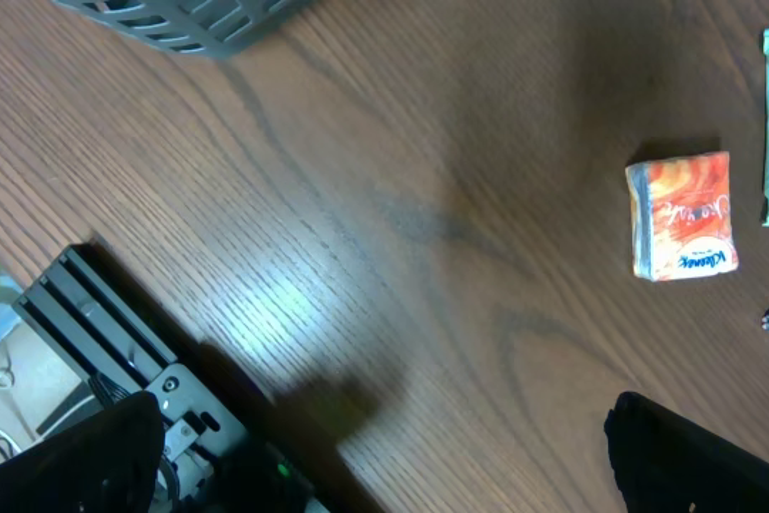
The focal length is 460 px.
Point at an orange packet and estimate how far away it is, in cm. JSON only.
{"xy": [679, 185], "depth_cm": 26.9}
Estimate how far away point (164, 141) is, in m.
0.316
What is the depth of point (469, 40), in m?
0.301
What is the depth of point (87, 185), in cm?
32.1
